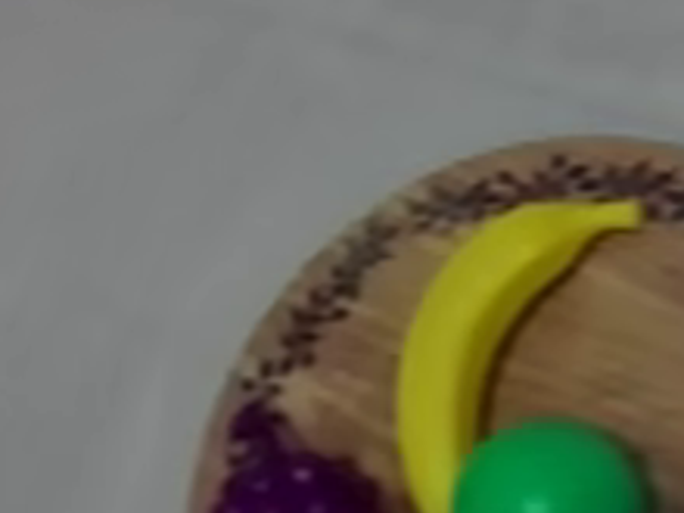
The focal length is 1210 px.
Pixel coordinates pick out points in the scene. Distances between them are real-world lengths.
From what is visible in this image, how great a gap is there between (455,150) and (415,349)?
0.109 m

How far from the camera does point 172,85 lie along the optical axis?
0.615 m

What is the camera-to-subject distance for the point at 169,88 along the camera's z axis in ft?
2.022

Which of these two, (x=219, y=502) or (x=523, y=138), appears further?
(x=523, y=138)

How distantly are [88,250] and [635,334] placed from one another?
28.6cm

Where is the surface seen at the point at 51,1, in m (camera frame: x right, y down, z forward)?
(-0.177, -0.150, 0.696)

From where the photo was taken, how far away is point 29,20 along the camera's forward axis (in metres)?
0.698

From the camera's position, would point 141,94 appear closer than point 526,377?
No

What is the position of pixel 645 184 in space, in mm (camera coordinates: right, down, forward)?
(116, -28, 456)

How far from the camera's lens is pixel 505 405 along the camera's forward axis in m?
0.458

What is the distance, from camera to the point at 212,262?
558 millimetres

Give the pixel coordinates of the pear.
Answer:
(539, 502)

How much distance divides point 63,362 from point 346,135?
6.92 inches

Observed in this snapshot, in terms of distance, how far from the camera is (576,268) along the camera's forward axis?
0.464 meters

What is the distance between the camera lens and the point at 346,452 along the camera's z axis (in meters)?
0.483

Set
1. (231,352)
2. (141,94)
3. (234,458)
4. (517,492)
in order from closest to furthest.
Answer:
(517,492) < (234,458) < (231,352) < (141,94)

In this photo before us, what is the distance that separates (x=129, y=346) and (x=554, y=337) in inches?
8.30

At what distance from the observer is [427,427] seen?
434mm

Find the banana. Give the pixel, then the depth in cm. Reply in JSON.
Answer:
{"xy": [477, 334], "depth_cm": 44.2}
